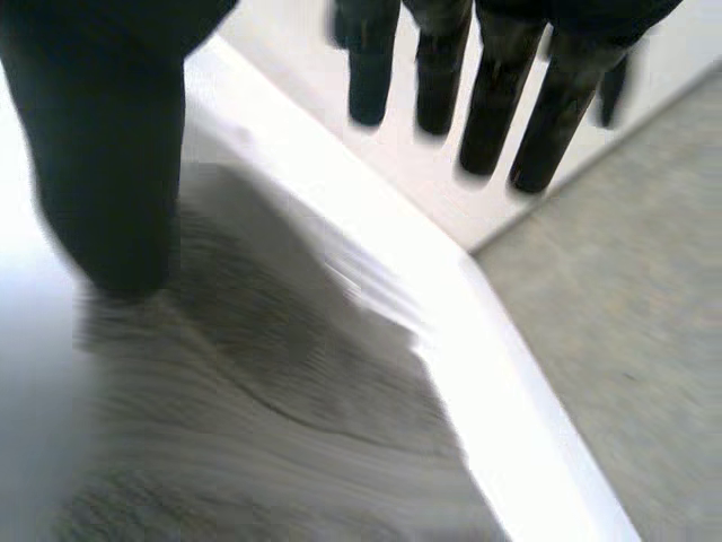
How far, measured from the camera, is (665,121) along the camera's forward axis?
2.436 ft

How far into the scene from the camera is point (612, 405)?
605 millimetres

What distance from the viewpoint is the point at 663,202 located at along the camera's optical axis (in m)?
0.68

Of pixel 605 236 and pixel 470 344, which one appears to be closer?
pixel 470 344

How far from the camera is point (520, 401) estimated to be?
507 millimetres

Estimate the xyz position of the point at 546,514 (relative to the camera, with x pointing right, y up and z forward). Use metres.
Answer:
(0.155, -0.203, 0.361)

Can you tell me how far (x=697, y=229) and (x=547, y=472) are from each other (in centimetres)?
44.6

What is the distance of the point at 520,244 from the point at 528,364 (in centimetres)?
26.2

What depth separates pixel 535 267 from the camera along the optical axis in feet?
2.60

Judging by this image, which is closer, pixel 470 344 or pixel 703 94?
pixel 470 344

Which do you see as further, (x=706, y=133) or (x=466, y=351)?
(x=706, y=133)

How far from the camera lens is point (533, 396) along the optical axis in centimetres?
56.5

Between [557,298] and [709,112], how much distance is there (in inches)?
14.78

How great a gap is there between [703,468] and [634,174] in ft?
1.49

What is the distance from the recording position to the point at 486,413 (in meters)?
0.41

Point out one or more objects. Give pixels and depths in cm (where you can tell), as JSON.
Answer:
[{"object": "towel", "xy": [260, 429]}, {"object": "grey floor", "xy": [633, 281], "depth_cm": 66.2}]

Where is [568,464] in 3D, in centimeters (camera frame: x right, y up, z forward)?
(23.4, -21.9, 48.9)

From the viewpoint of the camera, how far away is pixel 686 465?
523mm
